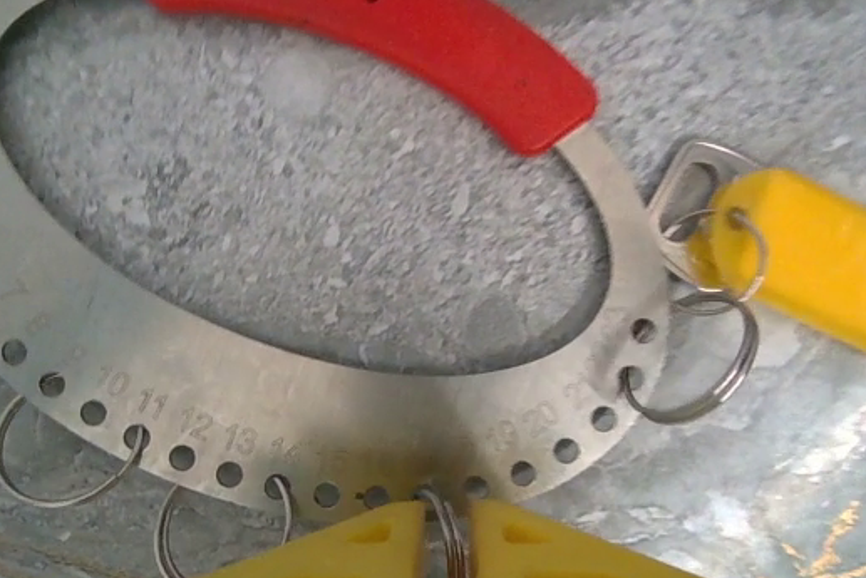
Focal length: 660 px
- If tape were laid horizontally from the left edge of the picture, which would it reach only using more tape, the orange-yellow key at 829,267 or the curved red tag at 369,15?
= the orange-yellow key
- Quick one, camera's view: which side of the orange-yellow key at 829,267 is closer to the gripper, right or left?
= left
